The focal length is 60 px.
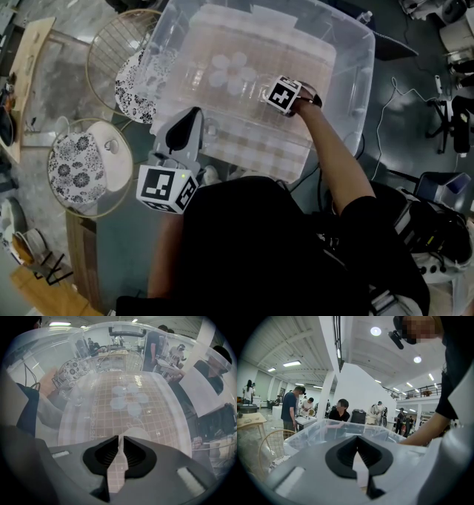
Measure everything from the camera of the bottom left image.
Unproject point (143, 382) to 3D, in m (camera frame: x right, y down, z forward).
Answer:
(0.135, -0.153, 0.295)

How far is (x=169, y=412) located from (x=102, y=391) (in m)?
0.343

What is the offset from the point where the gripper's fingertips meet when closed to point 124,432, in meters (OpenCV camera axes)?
(0.024, 0.031, 0.079)

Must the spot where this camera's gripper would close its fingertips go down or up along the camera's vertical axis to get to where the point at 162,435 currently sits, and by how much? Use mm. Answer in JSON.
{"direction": "down", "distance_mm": 49}

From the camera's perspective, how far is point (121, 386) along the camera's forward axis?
11.09 inches

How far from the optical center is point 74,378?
0.628 metres

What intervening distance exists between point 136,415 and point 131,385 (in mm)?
168

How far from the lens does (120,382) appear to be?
296mm

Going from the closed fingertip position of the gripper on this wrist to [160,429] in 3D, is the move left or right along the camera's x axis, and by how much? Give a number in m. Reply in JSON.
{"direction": "right", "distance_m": 0.167}

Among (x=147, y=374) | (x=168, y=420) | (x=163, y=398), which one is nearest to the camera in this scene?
(x=168, y=420)

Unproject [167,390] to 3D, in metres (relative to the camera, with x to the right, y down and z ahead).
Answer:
(0.288, -0.112, 0.272)

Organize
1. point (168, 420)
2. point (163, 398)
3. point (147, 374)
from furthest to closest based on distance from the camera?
point (147, 374), point (163, 398), point (168, 420)

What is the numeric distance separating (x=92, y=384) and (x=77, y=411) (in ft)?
0.591

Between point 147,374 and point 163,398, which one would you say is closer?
point 163,398

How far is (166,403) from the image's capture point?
0.232m

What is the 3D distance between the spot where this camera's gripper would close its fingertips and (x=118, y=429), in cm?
8.7

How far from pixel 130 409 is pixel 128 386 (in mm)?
131

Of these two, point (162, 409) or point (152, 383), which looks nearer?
point (162, 409)

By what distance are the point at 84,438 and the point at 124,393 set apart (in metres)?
0.253

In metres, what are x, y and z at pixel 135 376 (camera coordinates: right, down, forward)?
(0.098, -0.208, 0.321)

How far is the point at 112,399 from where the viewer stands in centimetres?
24.7

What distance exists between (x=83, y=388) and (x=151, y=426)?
40.3 cm

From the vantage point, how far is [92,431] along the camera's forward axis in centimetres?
18.9

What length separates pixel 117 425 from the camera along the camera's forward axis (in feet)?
0.651

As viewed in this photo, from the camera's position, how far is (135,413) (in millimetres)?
215

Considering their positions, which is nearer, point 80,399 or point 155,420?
point 155,420

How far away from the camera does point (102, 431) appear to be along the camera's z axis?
0.189 metres
